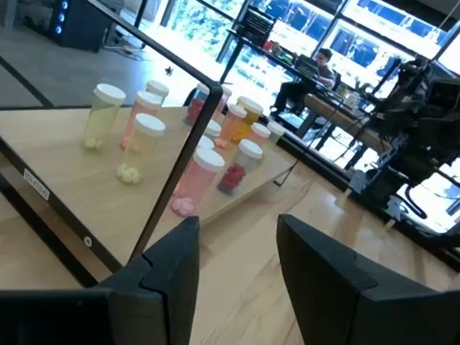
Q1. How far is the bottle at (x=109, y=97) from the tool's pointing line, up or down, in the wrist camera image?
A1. Should be 2.6 centimetres up.

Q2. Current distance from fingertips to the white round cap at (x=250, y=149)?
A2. Something like 24.0 centimetres.

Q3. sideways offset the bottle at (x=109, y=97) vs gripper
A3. Approximately 10.2 centimetres left.

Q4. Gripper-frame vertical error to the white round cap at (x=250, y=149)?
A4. It's 3.4 centimetres down in the gripper's frame.

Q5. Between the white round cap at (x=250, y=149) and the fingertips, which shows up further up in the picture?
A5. In the picture, the white round cap at (x=250, y=149) appears further up.

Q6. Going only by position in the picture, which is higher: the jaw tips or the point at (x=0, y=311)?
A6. In the picture, the jaw tips appear higher than the point at (x=0, y=311).

